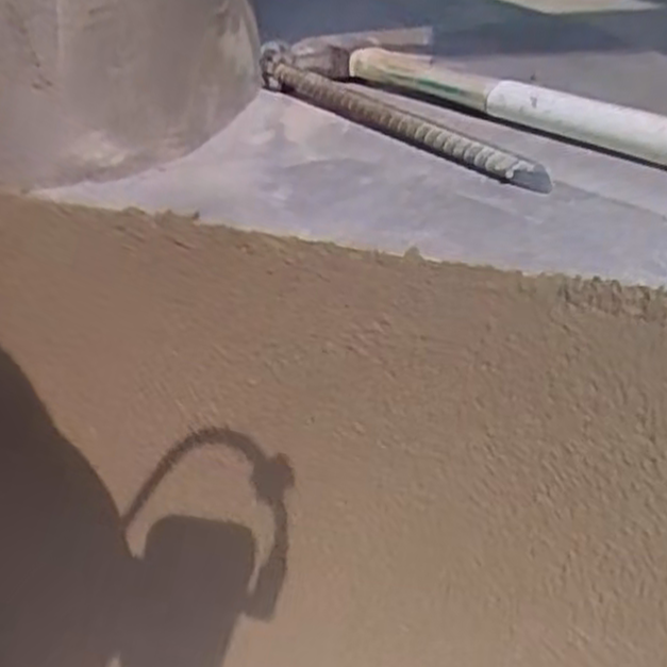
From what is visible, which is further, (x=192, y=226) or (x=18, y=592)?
(x=18, y=592)

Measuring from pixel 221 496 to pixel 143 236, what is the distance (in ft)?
0.38

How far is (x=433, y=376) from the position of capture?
28.6 cm

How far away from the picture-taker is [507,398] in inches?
10.99

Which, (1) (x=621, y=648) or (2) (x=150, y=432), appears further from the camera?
(2) (x=150, y=432)

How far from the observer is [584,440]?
27.2 cm

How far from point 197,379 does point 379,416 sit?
0.07 meters

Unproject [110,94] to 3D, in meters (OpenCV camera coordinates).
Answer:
(-0.089, -0.095, 0.341)

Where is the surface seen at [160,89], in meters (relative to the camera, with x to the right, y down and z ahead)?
(-0.073, -0.103, 0.361)

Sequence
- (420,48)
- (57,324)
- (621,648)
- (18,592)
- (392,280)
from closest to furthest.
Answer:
(392,280)
(621,648)
(57,324)
(18,592)
(420,48)

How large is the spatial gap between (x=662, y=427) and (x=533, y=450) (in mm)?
44

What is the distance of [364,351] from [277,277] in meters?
0.04

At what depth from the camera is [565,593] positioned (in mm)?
303

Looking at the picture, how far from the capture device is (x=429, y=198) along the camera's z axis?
0.33 meters

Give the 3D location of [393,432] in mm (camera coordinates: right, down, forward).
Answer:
(22, 37, 303)

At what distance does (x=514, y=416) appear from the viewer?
280mm

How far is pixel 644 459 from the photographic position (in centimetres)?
26.7

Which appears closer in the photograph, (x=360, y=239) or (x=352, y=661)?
(x=360, y=239)

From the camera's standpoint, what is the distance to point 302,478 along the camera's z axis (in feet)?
1.08

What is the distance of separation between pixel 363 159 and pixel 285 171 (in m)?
0.04

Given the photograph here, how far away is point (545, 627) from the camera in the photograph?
0.31 metres

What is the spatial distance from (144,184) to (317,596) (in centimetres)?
18.9

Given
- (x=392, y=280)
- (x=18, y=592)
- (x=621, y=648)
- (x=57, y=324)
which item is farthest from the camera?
(x=18, y=592)
